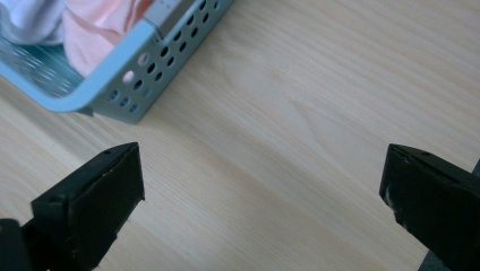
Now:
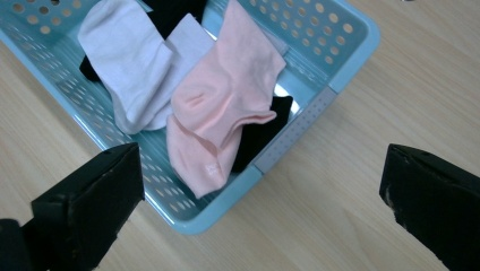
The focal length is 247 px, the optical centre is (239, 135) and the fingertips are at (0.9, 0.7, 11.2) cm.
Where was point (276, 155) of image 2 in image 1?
[170, 1]
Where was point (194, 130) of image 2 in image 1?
[93, 21]
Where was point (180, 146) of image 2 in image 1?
[78, 41]
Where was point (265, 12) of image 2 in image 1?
out of view
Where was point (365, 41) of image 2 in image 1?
out of view
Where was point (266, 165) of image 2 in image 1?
[159, 14]
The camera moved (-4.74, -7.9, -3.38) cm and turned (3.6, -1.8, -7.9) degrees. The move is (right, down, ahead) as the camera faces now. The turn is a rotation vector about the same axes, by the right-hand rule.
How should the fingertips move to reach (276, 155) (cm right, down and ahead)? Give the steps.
Same point in image 1: (170, 1)
Lens distortion: small
With the camera's turn undone = (170, 1) rotated by (-3.6, 1.8, 7.9) degrees = (198, 14)
Parallax in y = 14 - 155 = -141 px
Pixels from centre = 14 - 135 = -121 px
Depth = (focal length * move down - pixels from centre * move ahead) / parallax = (247 * (-7.9) - (-121) * (-3.38)) / (-141) = (-1951.3 - 408.98) / (-141) = -2360.28 / (-141) = 16.7 cm
Right of the camera = (x - centre x) * depth / focal length = (276 - 239) * 16.7 / 247 = 2.5 cm
Down from the camera = (y - centre y) * depth / focal length = (155 - 135) * 16.7 / 247 = 1.4 cm
Offset = (right, down, depth) - fingertips = (2.5, 1.4, 16.7) - (0.9, 0.7, 11.2) = (1.6, 0.7, 5.5) cm
Between the fingers? no
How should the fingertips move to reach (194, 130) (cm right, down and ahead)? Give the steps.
Same point in image 1: (93, 21)
Lens distortion: small
With the camera's turn undone = (93, 21) rotated by (-3.6, 1.8, 7.9) degrees = (122, 24)
Parallax in y = 24 - 130 = -106 px
Pixels from centre = 24 - 135 = -111 px
Depth = (focal length * move down - pixels from centre * move ahead) / parallax = (247 * (-7.9) - (-111) * (-3.38)) / (-106) = (-1951.3 - 375.18) / (-106) = -2326.48 / (-106) = 21.9 cm
Right of the camera = (x - centre x) * depth / focal length = (194 - 239) * 21.9 / 247 = -4.0 cm
Down from the camera = (y - centre y) * depth / focal length = (130 - 135) * 21.9 / 247 = -0.4 cm
Offset = (right, down, depth) - fingertips = (-4.0, -0.4, 21.9) - (0.9, 0.7, 11.2) = (-4.9, -1.1, 10.7) cm
Between the fingers? no
